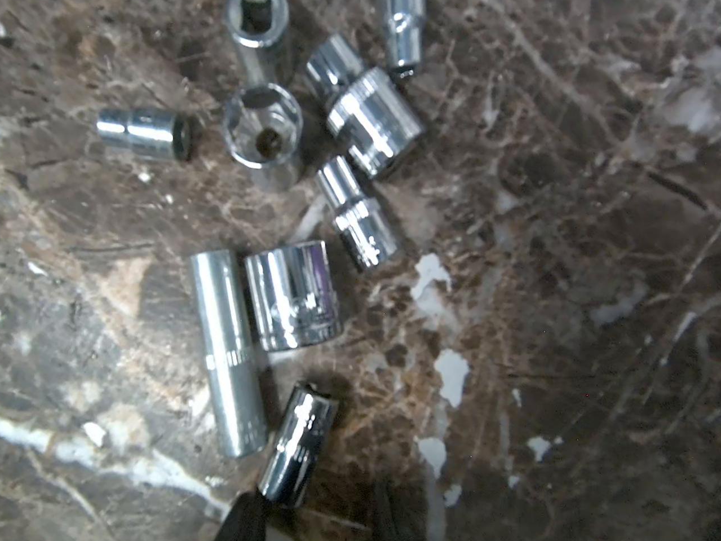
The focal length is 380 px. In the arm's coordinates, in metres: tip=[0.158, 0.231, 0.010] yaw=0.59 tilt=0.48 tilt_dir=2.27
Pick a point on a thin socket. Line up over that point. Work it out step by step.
Thin socket: pixel (219, 296)
Where the gripper would land: (316, 499)
Offset right in the picture ≈ -0.021 m
Offset up in the picture ≈ 0.048 m
Picture right, in the arm's axes = (cos(yaw), sin(yaw)) = (cos(0.59), sin(0.59)) = (0.831, 0.556)
Picture up, in the arm's axes = (-sin(yaw), cos(yaw)) = (-0.556, 0.831)
Move = offset right * picture right + offset up * picture up = -0.021 * (0.831, 0.556) + 0.048 * (-0.556, 0.831) = (-0.044, 0.028) m
Goal = tip + move = (0.158, 0.231) + (-0.044, 0.028) = (0.114, 0.259) m
Length of the move = sqrt((-0.044)^2 + 0.028^2) = 0.052 m
Already lined up (within 0.02 m)? 0.052 >= 0.02, so no
